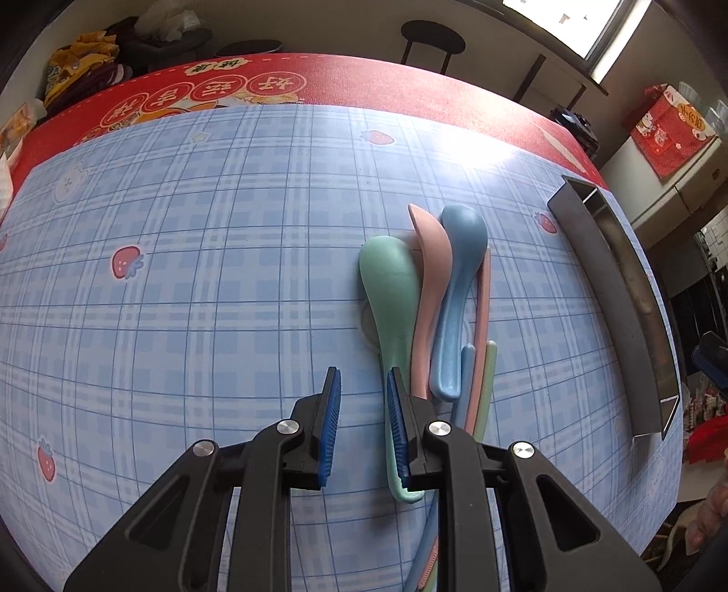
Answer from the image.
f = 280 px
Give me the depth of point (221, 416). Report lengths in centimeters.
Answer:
about 11.4 cm
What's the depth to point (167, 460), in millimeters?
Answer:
about 97 mm
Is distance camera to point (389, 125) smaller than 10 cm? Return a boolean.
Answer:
false
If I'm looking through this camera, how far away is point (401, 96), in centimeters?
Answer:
about 26.8 cm
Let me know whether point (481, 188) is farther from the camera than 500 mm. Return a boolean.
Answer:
false
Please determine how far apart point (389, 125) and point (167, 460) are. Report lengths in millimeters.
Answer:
about 308 mm
